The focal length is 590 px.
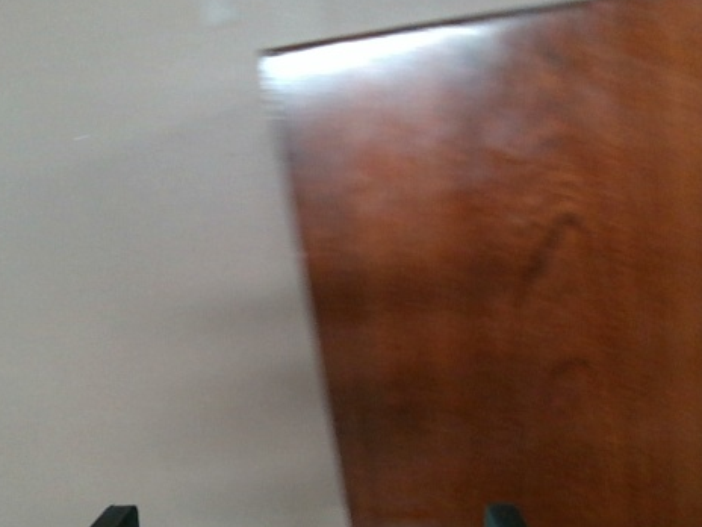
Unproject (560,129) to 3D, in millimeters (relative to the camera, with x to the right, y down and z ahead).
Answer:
(116, -74, 330)

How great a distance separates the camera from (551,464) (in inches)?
14.60

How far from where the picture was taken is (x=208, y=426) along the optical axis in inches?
23.38

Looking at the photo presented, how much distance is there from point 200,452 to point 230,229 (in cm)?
23.7

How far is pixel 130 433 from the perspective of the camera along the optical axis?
0.59 m

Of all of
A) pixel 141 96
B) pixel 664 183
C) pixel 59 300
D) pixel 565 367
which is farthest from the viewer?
pixel 59 300

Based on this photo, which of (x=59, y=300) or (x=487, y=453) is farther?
(x=59, y=300)

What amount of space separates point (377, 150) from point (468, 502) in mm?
233

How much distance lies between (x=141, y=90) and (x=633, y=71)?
1.310 feet

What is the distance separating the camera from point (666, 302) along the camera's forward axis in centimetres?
34.9

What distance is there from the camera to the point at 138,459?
1.972 ft

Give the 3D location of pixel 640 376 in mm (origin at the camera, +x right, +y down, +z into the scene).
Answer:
(180, 70, 359)

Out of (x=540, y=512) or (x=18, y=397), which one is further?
(x=18, y=397)

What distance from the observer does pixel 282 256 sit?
1.835ft

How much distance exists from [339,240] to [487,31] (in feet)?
0.45

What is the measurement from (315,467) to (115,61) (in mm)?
433

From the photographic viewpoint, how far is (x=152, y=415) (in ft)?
1.94

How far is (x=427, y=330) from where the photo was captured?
0.35 meters

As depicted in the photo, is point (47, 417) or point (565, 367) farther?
point (47, 417)

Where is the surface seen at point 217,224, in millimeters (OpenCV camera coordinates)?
(-125, -35, 553)

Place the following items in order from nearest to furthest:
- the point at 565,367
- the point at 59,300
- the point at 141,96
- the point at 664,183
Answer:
the point at 664,183 → the point at 565,367 → the point at 141,96 → the point at 59,300

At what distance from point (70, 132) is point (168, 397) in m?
0.27

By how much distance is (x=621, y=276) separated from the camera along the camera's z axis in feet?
1.14
